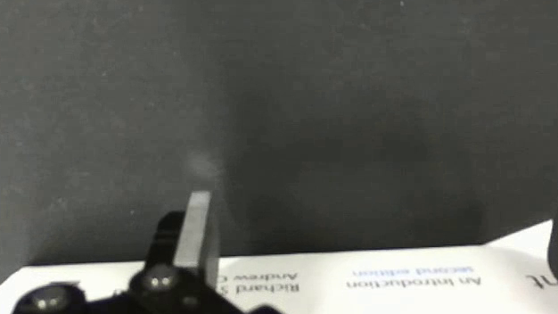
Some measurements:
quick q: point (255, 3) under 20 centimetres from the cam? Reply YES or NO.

YES

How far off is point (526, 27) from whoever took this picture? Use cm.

16.7 centimetres

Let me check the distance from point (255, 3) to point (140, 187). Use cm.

6.1 centimetres

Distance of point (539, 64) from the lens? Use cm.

17.0 centimetres

